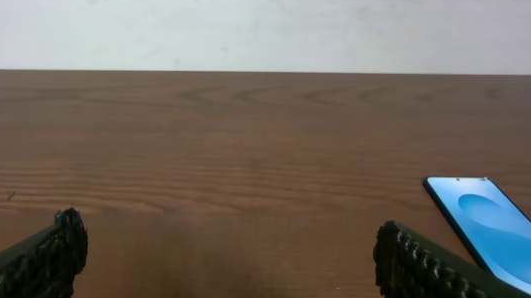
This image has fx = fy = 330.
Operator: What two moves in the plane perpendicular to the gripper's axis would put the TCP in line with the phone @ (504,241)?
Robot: 24.4 cm right / 14.6 cm down
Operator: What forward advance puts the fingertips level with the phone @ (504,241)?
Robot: around 14.1 cm
